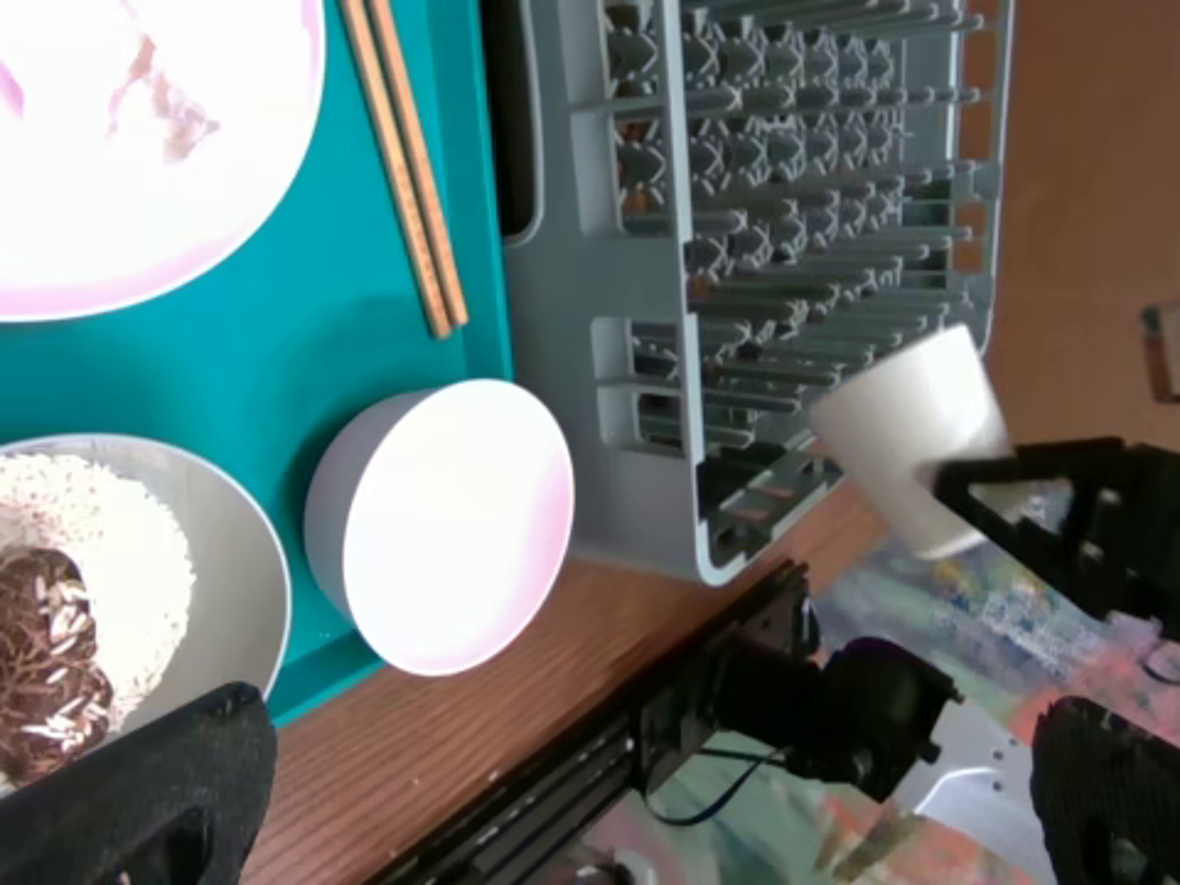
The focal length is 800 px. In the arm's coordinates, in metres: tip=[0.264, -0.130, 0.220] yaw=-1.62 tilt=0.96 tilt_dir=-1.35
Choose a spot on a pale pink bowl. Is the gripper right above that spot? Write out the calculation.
Pale pink bowl: at (438, 507)
Spot straight below the gripper: (17, 452)
Offset right in the image ≈ 0.149 m
Offset up in the image ≈ -0.055 m
Image right, in the arm's axes = (cos(yaw), sin(yaw)) = (cos(-1.62), sin(-1.62)) = (-0.049, -0.999)
Image up, in the arm's axes = (-sin(yaw), cos(yaw)) = (0.999, -0.049)
Move = offset right · image right + offset up · image up = 0.149 · (-0.049, -0.999) + (-0.055) · (0.999, -0.049) = (-0.062, -0.146) m
Target = tip + move = (0.264, -0.130) + (-0.062, -0.146) = (0.202, -0.276) m
Distance to move = √((-0.062)² + (-0.146)²) = 0.159 m
Lined up (within 0.02 m)? 0.159 ≥ 0.02, so no
